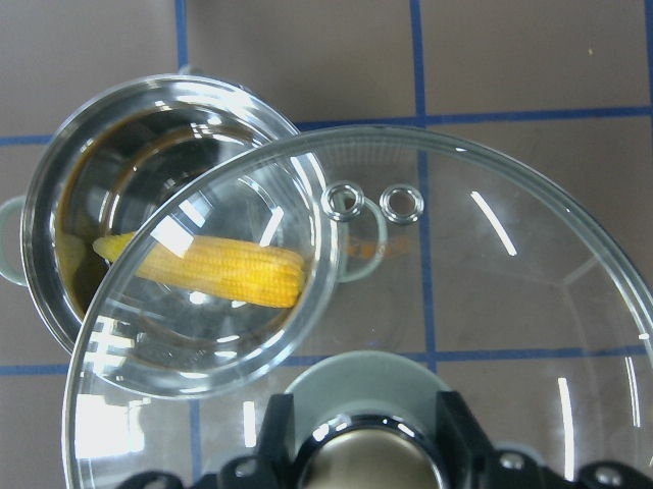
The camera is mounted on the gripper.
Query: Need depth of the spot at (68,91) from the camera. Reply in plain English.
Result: About 48.7 cm.
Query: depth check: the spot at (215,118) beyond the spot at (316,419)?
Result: Yes
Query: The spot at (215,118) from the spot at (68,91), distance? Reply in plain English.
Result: approx 20.8 cm
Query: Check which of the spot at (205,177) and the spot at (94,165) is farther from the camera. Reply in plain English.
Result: Farther: the spot at (94,165)
